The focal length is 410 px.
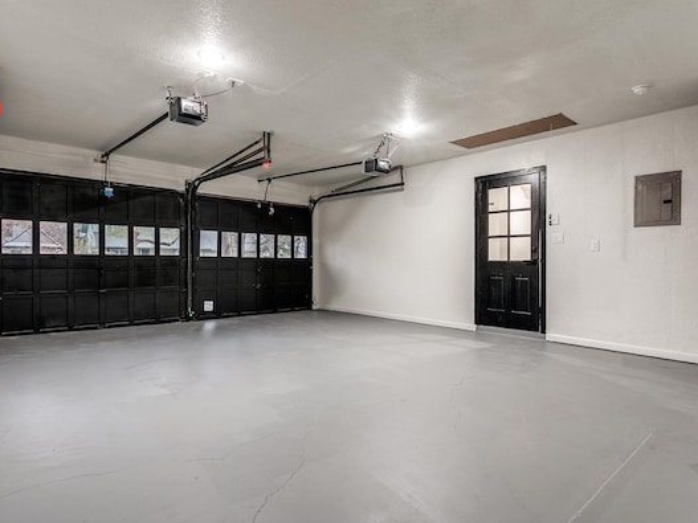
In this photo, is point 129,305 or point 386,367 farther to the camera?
point 129,305

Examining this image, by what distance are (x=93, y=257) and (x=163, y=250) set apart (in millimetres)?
1111

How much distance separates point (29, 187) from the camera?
570 centimetres

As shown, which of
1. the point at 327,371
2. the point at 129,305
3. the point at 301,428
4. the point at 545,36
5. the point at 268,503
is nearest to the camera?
the point at 268,503

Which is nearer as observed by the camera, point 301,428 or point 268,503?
point 268,503

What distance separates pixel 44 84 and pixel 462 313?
6106 mm

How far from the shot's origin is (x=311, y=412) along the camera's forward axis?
9.32ft

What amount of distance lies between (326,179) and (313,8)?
18.5 feet

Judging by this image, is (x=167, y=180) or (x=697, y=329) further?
(x=167, y=180)

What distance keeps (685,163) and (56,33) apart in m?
6.15

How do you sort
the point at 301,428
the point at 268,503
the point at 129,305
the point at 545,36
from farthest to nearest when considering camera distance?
1. the point at 129,305
2. the point at 545,36
3. the point at 301,428
4. the point at 268,503

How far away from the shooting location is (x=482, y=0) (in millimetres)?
2699

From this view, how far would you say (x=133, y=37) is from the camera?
3.06 m

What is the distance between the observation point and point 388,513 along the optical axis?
5.64ft

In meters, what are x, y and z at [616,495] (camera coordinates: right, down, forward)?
(1.21, 1.07, 1.92)

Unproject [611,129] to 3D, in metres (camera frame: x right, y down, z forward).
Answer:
(3.19, -1.62, 5.17)

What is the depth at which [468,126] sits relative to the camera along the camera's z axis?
5.24 m

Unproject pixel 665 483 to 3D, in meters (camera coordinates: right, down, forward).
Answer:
(1.52, 1.07, 2.05)

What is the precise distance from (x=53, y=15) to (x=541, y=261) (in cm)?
581

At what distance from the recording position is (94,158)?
624cm

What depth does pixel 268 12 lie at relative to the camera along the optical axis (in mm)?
2793

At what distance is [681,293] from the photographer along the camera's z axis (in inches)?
183

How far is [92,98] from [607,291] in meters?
6.32
